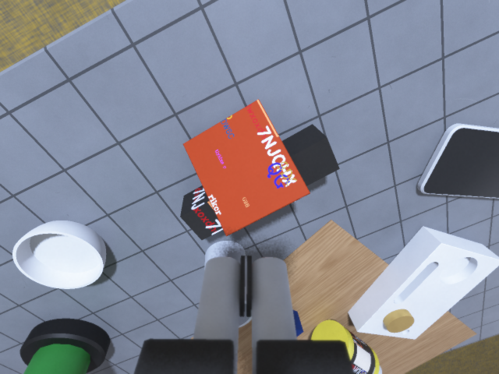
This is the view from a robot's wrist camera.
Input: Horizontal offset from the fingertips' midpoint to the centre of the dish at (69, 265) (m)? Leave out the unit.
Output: 0.19
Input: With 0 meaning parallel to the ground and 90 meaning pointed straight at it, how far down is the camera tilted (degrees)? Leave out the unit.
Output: 59
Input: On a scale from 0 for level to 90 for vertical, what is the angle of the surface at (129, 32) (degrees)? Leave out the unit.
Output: 0
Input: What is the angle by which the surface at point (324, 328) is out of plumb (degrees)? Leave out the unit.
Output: 0
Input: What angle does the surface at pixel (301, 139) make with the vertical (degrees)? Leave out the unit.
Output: 0
